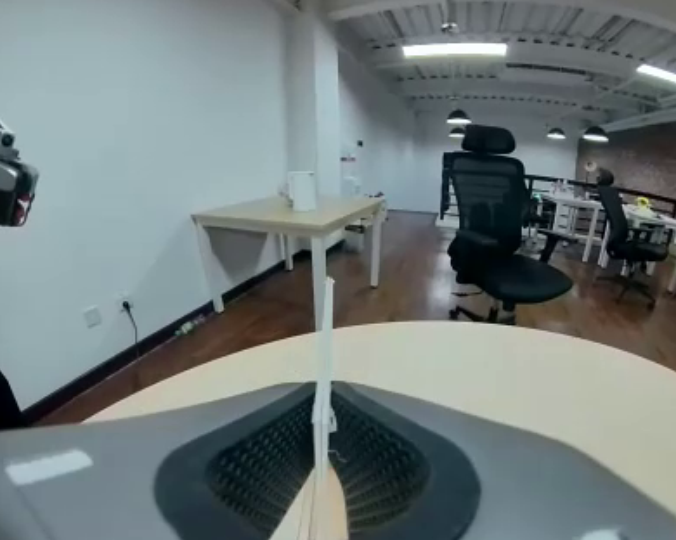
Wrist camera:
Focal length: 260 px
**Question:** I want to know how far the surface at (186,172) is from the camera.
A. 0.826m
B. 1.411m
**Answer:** B

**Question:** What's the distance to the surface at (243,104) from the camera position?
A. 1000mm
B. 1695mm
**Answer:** B

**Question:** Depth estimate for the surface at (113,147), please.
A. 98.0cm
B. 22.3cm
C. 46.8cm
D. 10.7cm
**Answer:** A

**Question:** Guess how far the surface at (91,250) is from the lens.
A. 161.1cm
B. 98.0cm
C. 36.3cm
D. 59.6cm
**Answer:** B

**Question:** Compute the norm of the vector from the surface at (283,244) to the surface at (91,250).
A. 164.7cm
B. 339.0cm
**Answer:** A

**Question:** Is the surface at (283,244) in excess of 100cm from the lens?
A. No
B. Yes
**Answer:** B

